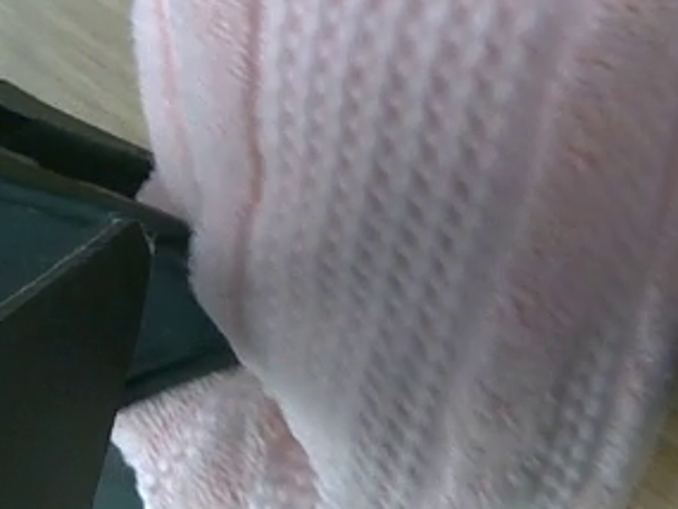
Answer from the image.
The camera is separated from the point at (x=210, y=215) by 0.142m.
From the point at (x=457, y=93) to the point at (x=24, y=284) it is 0.056m.
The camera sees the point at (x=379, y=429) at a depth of 0.141m.
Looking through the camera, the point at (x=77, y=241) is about 0.131m away.
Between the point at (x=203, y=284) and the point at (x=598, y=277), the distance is 0.063m.
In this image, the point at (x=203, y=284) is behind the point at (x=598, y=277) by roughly 0.031m.
